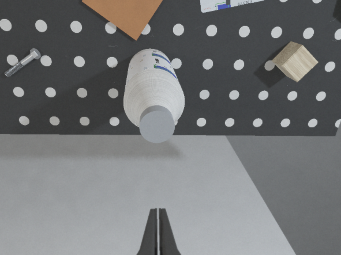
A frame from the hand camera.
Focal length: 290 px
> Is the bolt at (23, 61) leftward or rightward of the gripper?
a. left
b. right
a
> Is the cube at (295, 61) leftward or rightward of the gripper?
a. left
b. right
b
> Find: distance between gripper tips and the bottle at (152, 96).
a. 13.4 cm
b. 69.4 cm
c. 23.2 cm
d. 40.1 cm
a
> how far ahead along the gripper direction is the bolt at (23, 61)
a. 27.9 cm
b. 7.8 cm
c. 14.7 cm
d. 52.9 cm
a
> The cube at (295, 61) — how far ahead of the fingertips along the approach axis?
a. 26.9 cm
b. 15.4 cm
a
